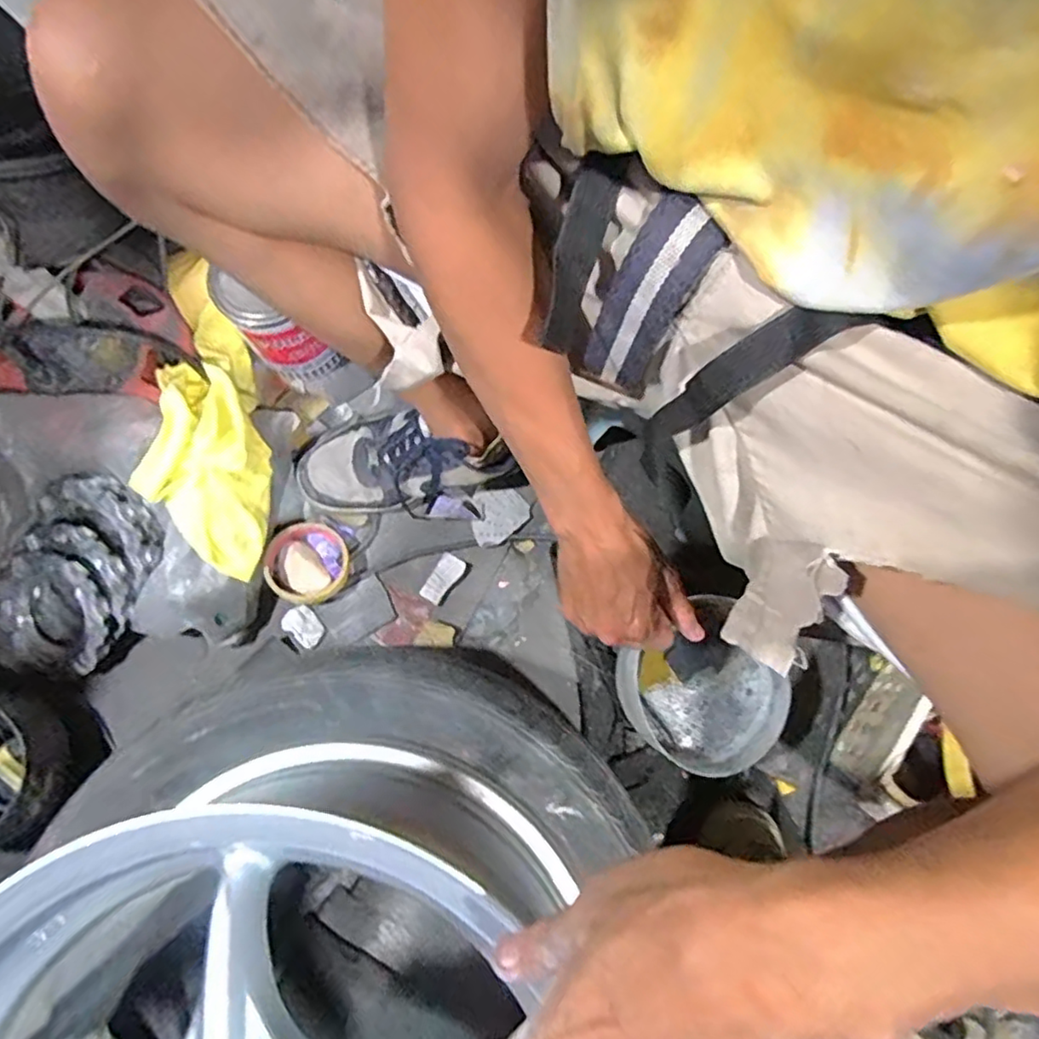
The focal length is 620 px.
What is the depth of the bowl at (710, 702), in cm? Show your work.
Edge pixels: (628, 648), (721, 778)
True size ≈ 15.3 cm
Size in the image = √((721 - 628)² + (778 - 648)²) = 160 px
Depth = focal length × true size / size in the image = 620 × 15.3 / 160 = 59.3 cm
